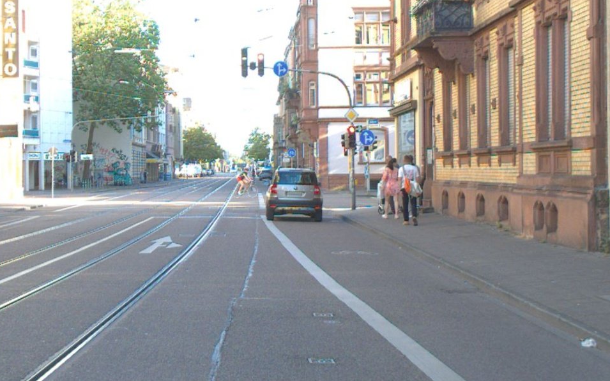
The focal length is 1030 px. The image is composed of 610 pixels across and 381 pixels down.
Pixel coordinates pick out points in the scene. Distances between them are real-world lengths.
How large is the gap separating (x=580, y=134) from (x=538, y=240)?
1.98 meters

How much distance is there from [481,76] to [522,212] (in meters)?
5.64

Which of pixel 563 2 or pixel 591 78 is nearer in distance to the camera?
pixel 591 78

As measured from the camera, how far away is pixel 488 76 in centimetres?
2603

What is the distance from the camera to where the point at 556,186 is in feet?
63.0

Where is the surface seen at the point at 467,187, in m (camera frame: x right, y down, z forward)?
(4.26, -0.08, 27.54)

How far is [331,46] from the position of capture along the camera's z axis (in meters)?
73.2

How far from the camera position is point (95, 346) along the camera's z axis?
1003 cm

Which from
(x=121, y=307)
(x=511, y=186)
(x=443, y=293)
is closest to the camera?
(x=121, y=307)

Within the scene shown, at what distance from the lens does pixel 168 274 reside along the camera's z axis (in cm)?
1631

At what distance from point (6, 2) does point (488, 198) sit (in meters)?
31.1

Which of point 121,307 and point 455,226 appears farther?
point 455,226

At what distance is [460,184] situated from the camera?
2837 cm

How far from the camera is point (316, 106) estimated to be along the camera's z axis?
74.9m

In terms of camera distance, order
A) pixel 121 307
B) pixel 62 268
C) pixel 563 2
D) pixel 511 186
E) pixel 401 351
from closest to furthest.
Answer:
pixel 401 351, pixel 121 307, pixel 62 268, pixel 563 2, pixel 511 186

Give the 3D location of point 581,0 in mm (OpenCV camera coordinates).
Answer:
(4679, -3079, 17843)

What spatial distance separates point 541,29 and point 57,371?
1411 cm

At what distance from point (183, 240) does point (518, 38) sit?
8396mm

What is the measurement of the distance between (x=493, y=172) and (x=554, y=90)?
17.9ft

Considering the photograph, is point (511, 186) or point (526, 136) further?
point (511, 186)

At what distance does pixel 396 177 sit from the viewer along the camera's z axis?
100 ft

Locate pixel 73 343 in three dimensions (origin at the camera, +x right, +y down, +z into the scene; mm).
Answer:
(-2272, 1435, 10035)

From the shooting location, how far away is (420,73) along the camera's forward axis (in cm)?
3375
